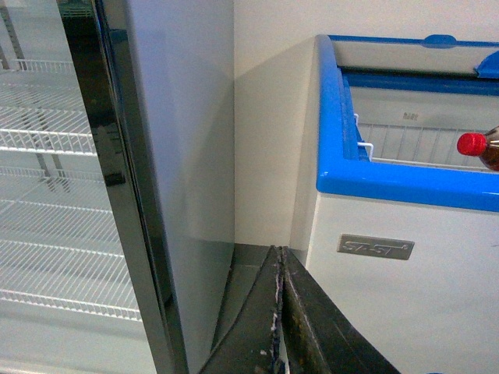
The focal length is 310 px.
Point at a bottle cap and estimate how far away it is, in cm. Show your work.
Position in the image: (472, 143)
Endpoints: (472, 133), (472, 155)
Span in pixels = 155 - 133 = 22 px
True span: about 2.7 cm
Distance from the camera = focal length * true span / span in pixels = 310 * 2.7 / 22 = 38.0 cm
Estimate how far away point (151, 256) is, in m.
0.397
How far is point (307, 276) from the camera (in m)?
0.083
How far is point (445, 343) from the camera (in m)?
0.368
